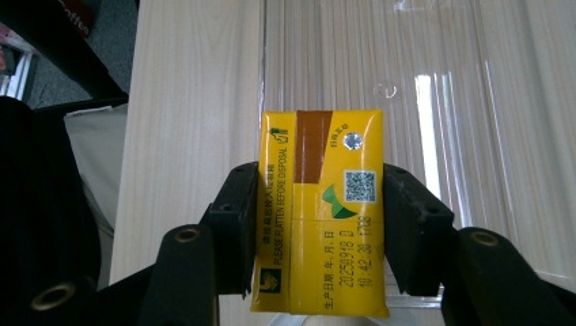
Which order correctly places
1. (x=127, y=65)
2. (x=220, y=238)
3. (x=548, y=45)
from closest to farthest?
(x=220, y=238), (x=548, y=45), (x=127, y=65)

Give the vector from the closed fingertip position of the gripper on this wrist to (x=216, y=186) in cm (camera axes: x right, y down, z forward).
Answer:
(-5.9, 1.1, 9.8)

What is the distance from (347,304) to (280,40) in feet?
0.685

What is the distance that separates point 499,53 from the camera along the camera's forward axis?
21.8cm

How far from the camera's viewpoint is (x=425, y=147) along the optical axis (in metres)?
0.206

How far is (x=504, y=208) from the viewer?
0.630ft

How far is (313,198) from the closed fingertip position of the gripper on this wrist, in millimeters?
29

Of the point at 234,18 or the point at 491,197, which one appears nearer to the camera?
the point at 491,197

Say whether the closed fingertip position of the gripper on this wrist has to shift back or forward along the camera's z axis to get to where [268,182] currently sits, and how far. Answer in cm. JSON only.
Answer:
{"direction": "back", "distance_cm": 2.6}

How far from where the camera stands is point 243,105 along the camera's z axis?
224 millimetres

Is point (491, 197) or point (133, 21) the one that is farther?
point (133, 21)

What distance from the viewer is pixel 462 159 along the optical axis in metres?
0.202

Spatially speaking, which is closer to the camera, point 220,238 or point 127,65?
point 220,238

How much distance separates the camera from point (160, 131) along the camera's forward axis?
22.4 cm

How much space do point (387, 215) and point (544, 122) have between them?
0.197 m

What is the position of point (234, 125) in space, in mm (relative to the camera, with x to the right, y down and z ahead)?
(-40, -28, 220)

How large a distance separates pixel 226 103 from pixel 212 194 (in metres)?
0.070

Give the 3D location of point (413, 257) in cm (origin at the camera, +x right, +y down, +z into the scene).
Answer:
(3.0, 2.2, 6.9)

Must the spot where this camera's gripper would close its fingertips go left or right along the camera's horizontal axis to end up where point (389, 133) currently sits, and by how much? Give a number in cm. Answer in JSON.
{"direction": "right", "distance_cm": 6.3}

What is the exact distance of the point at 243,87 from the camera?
22.7 centimetres

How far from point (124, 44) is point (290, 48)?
1019 millimetres

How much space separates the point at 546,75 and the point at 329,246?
235 millimetres

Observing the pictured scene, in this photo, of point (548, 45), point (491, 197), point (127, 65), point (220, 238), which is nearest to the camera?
point (220, 238)

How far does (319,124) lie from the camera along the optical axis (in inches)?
3.42

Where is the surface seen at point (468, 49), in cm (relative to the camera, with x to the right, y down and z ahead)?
(13.6, -8.5, 22.1)

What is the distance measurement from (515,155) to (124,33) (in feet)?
3.900

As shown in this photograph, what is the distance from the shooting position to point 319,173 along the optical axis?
0.085m
